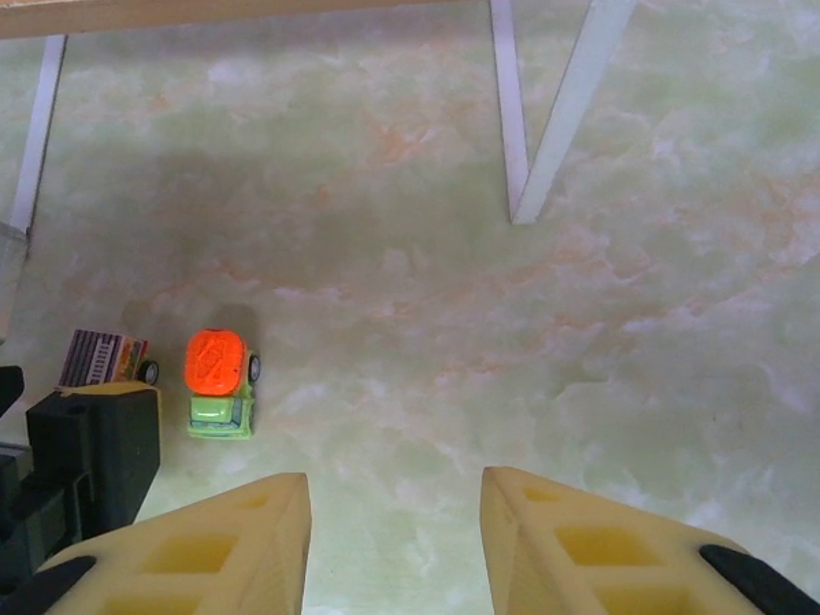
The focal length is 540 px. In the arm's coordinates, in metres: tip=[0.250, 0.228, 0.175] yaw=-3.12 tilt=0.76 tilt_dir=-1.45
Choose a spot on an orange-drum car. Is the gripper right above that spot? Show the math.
Orange-drum car: pixel (222, 382)
Going straight down, the gripper lands at: (430, 475)
Offset right in the image ≈ -0.088 m
Offset up in the image ≈ 0.042 m
Image right, in the arm's axes = (cos(yaw), sin(yaw)) = (cos(-3.12), sin(-3.12)) = (-1.000, -0.022)
Image up, in the arm's axes = (-sin(yaw), cos(yaw)) = (0.022, -1.000)
Move = offset right × image right + offset up × image up = -0.088 × (-1.000, -0.022) + 0.042 × (0.022, -1.000) = (0.089, -0.040) m
Goal = tip + move = (0.250, 0.228) + (0.089, -0.040) = (0.339, 0.188) m
Length of the move = √(0.089² + (-0.040)²) = 0.098 m
Lined up (within 0.02 m)? 0.098 ≥ 0.02, so no
